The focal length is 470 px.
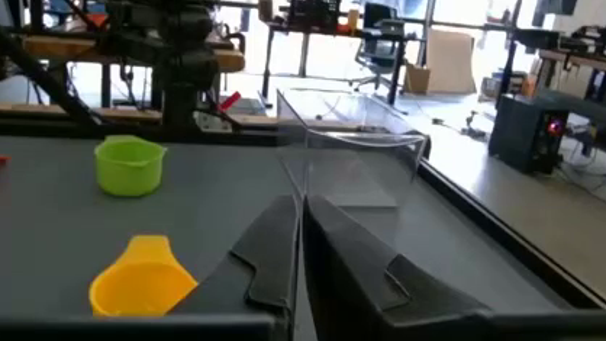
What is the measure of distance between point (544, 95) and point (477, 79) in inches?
53.49

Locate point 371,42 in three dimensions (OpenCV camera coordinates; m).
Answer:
(0.664, -1.253, 4.690)

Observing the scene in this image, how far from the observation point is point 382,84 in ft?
16.139

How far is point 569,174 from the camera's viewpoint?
3.776 m

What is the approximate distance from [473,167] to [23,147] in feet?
11.324

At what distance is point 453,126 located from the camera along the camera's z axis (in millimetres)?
4599

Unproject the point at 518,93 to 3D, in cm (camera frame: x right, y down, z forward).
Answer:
(178.0, -64.5, 409.6)

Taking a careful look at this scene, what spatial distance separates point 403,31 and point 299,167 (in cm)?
448.0

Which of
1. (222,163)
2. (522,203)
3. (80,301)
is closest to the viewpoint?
(80,301)

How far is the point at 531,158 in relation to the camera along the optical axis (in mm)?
3686

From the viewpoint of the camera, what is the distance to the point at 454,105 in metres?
4.983

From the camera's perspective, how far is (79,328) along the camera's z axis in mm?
36

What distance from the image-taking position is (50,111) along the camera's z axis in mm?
763

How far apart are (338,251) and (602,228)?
334.8cm

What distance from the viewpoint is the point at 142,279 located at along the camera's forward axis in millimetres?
356

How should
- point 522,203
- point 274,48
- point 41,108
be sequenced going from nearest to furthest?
point 41,108, point 522,203, point 274,48

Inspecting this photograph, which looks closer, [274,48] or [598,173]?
[598,173]

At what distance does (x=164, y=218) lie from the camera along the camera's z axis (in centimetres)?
50.5

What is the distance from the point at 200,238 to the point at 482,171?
11.320 feet

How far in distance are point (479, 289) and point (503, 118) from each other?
370.5 cm

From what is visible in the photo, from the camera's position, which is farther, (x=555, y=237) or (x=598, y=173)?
(x=598, y=173)

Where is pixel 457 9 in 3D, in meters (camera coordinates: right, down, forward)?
(1.576, -1.657, 4.955)

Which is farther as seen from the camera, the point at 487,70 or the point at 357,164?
the point at 487,70
